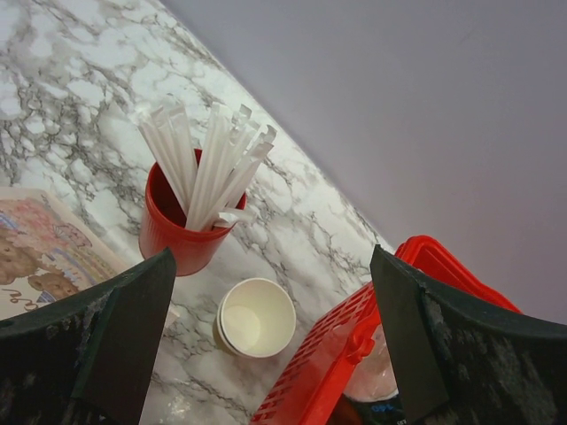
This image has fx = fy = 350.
Prompt: Compared with pixel <134, 187>, is pixel <508, 98> closer to the camera?
A. No B. Yes
Response: B.

Prompt: Pixel <337, 101> or pixel <518, 176>, which one's closer?
A. pixel <337, 101> B. pixel <518, 176>
Response: B.

Prompt: How far is it from pixel <508, 98> over to pixel <239, 19>?
A. 9.4 centimetres B. 45.5 centimetres C. 15.9 centimetres D. 26.9 centimetres
Response: B.

Prompt: Quick one: pixel <510, 134> nearer the lens than pixel <239, 19>?
A. No B. Yes
Response: B.

Prompt: So how far away from us is pixel <441, 73> in this picture?
A. 7.7 centimetres B. 13.9 centimetres C. 45.3 centimetres D. 25.1 centimetres
Response: C.

Prompt: How far do you reckon pixel <337, 101> is from pixel <510, 134>?
A. 25.9 centimetres B. 13.7 centimetres
Response: A.

Prompt: How far is pixel <134, 187> located from pixel <441, 73>?
A. 7.4 centimetres B. 45.4 centimetres C. 13.5 centimetres D. 24.8 centimetres
Response: B.

